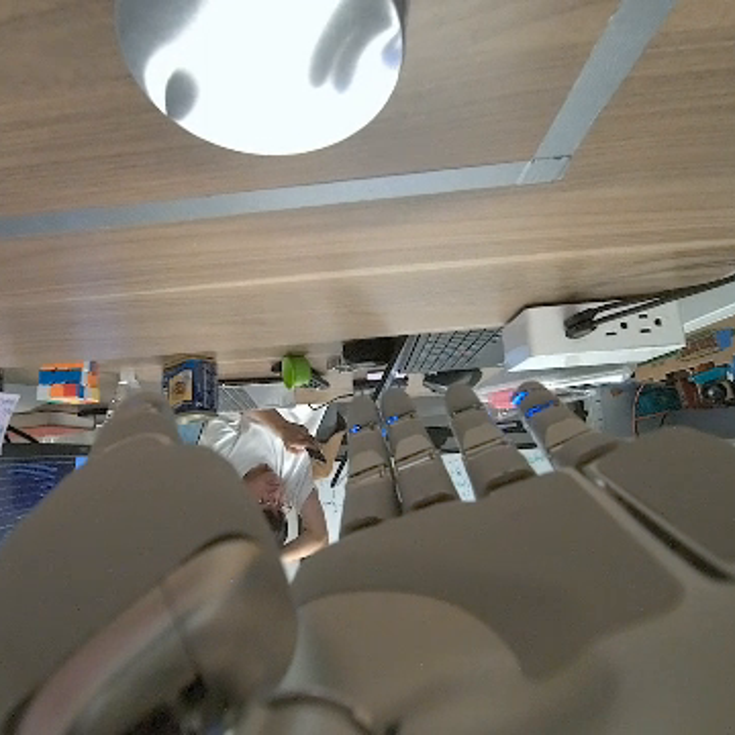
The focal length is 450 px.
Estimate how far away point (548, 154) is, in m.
0.21
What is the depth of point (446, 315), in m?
0.44
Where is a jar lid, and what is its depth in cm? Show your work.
Pixel: (258, 66)
Endpoints: (135, 77), (397, 77)
Size in the image = 397 - 135 = 262 px
Actual size ~ 8.0 cm
Distance = focal length * actual size / size in the image = 450 * 8.0 / 262 = 13.7 cm
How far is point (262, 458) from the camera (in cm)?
178.9
